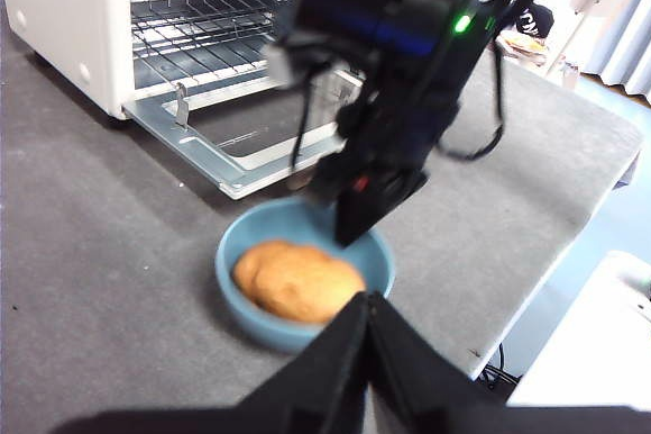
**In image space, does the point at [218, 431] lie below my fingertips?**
yes

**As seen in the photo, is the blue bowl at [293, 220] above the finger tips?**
yes

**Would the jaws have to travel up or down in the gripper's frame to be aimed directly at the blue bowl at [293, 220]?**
down

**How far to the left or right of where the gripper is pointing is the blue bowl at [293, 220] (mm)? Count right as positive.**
-57

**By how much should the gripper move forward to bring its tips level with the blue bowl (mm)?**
253

